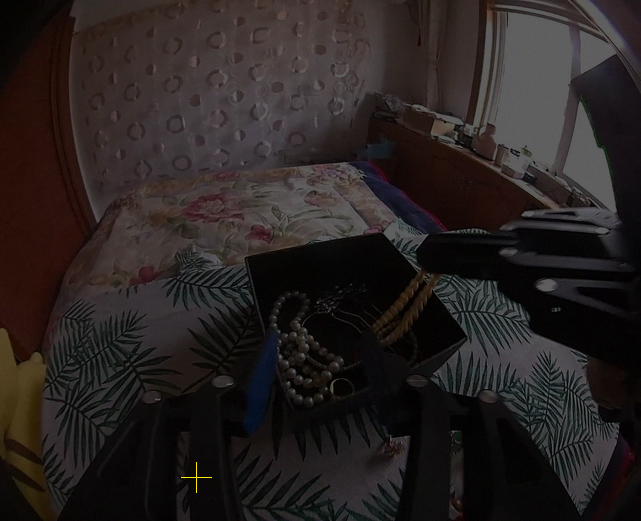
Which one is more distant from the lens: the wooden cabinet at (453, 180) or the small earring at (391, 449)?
wooden cabinet

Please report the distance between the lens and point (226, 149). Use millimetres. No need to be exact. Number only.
1610

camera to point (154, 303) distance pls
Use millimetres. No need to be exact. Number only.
210

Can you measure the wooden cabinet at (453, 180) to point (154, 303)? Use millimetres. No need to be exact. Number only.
1560

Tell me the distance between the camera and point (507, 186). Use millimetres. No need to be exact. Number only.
934

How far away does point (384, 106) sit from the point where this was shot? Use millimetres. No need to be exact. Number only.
1657

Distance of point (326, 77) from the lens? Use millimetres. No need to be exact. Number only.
1447

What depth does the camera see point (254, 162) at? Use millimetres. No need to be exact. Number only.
1771

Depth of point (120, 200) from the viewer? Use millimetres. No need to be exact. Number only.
843

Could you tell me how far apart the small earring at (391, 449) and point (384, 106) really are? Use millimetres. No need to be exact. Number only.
2191

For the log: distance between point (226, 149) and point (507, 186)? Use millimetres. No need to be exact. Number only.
1869

